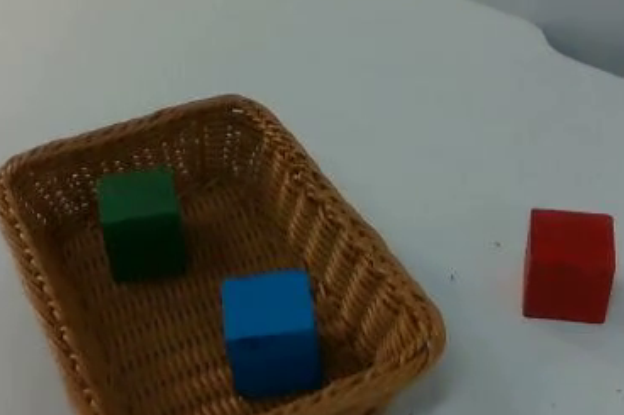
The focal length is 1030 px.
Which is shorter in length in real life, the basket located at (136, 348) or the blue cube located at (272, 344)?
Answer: the blue cube
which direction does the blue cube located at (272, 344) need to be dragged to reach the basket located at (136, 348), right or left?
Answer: left
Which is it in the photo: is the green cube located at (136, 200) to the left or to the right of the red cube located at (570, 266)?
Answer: left
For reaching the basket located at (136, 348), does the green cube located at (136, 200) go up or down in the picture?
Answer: down
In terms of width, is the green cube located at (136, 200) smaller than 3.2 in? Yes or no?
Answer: yes
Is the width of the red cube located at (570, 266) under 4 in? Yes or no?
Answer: yes
